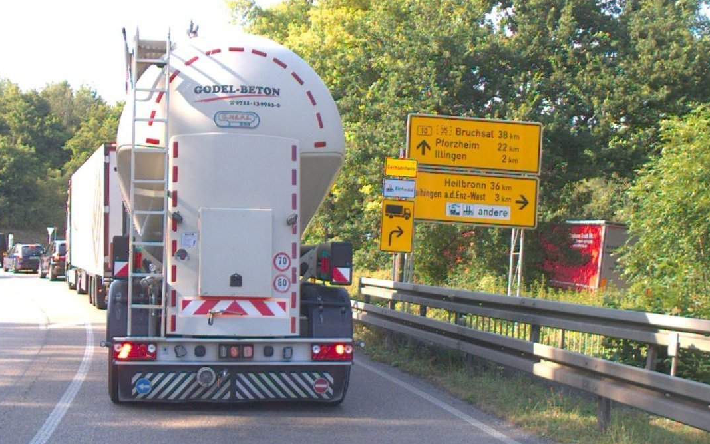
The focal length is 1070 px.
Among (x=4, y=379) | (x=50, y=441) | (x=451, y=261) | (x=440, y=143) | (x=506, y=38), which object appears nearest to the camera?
(x=50, y=441)

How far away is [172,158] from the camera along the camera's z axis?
35.5 ft

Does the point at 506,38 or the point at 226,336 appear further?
the point at 506,38

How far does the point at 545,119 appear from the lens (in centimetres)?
2727

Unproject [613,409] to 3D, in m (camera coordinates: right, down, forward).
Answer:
(2.64, 1.84, 11.19)

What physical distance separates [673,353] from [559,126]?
16240 mm

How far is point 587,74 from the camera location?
29252mm

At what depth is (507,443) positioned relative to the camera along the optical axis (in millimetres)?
9244

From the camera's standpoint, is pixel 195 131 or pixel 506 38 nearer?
pixel 195 131

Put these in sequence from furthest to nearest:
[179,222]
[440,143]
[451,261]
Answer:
1. [451,261]
2. [440,143]
3. [179,222]

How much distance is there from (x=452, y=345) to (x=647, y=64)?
1617cm

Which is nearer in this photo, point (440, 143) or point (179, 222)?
point (179, 222)

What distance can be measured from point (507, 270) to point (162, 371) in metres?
18.1

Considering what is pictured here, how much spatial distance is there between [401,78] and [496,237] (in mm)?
4667

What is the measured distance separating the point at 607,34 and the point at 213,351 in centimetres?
2301

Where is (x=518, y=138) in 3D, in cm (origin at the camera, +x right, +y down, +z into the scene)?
(327, -159, 2207)

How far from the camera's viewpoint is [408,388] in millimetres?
12923

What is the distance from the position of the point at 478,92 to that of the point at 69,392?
65.6 ft

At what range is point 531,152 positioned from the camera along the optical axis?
72.5ft

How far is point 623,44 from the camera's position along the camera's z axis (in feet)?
99.6

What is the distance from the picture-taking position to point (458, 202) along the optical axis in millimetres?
21813

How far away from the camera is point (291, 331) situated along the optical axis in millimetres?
13048

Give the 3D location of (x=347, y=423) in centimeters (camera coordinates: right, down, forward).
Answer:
(-7, 185, 1034)
